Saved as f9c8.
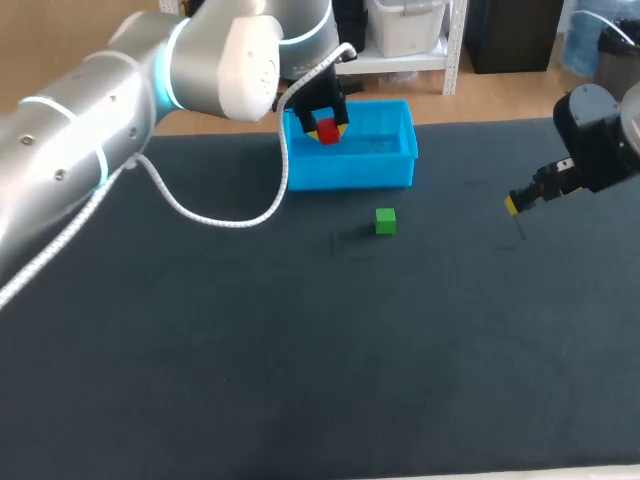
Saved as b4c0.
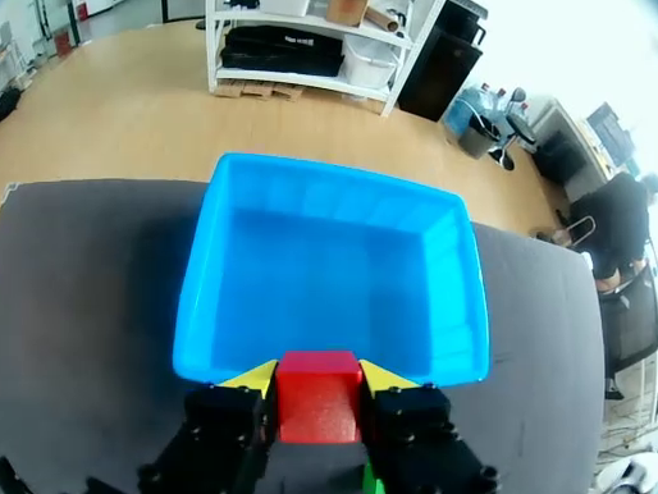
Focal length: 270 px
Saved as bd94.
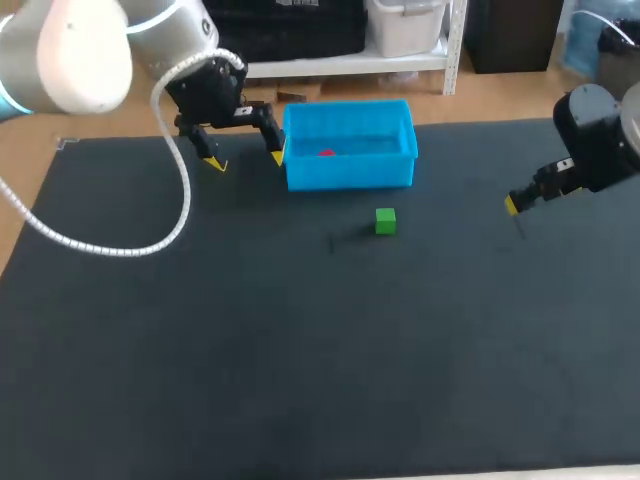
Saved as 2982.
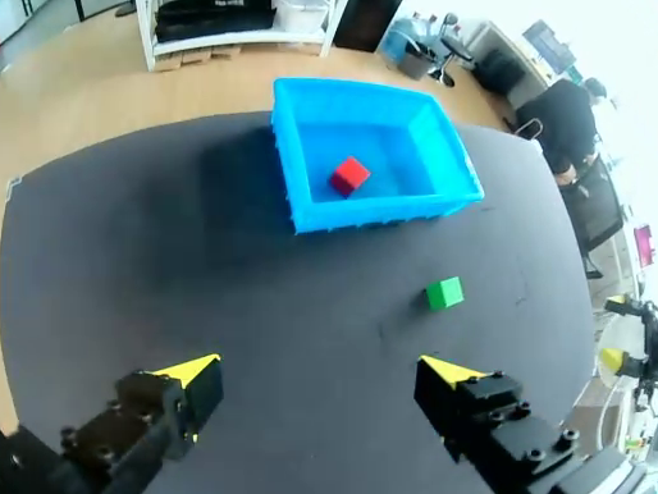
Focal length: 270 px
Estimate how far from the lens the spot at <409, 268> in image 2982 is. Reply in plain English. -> Around 30.4 cm.
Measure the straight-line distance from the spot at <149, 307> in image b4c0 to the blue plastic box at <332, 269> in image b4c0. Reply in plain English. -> Roughly 17.4 cm.
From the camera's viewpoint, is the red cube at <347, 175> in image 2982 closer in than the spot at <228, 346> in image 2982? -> no
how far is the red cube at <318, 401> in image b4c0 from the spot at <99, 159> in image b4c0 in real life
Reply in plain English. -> They're about 159.0 cm apart.
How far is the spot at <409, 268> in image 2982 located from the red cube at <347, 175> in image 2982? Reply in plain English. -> That's roughly 12.6 cm.
